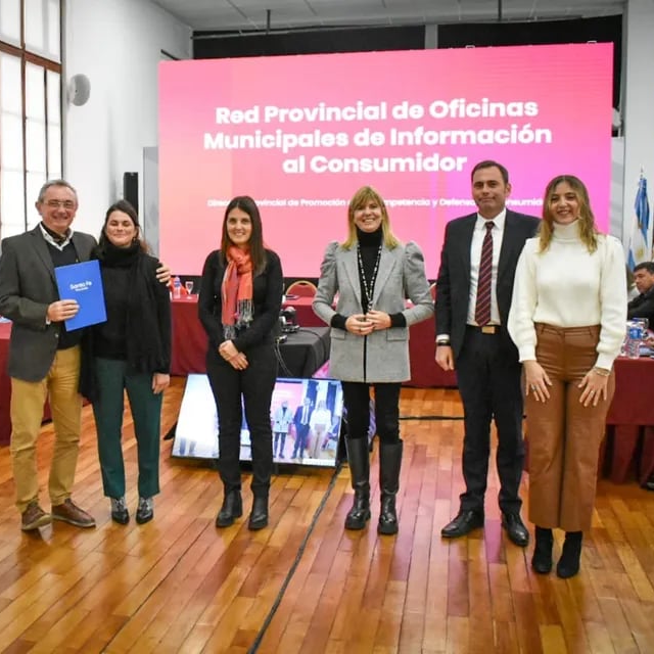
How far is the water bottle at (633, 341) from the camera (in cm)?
468.0
